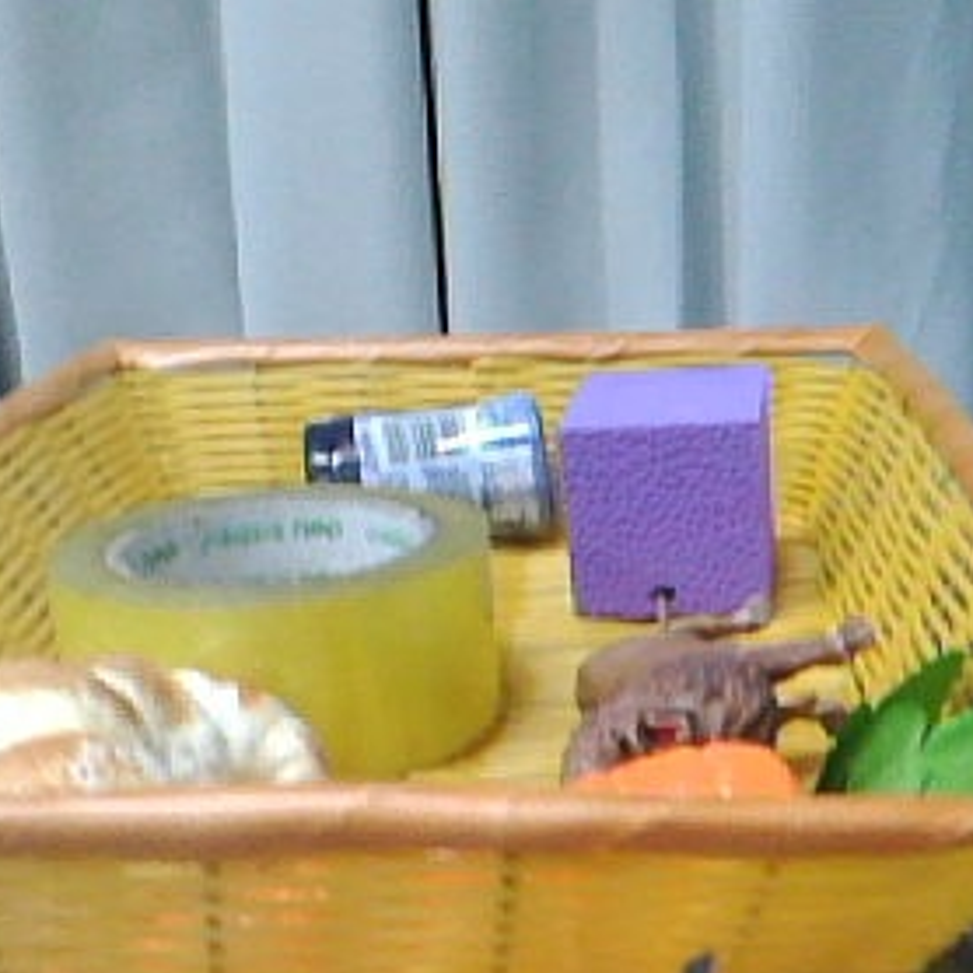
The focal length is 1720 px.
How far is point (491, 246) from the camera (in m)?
0.74
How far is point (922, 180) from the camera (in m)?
0.74
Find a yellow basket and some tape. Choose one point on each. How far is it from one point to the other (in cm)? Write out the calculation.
Yellow basket: pixel (474, 908), depth: about 27.1 cm
Tape: pixel (341, 600), depth: about 39.7 cm
Offset across the image: about 6.9 cm
Depth offset = 39.7 - 27.1 = 12.6 cm
Total distance = sqrt(offset across the image^2 + depth offset^2) = sqrt(6.9^2 + 12.6^2) = 14.4 cm
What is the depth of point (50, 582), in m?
0.41
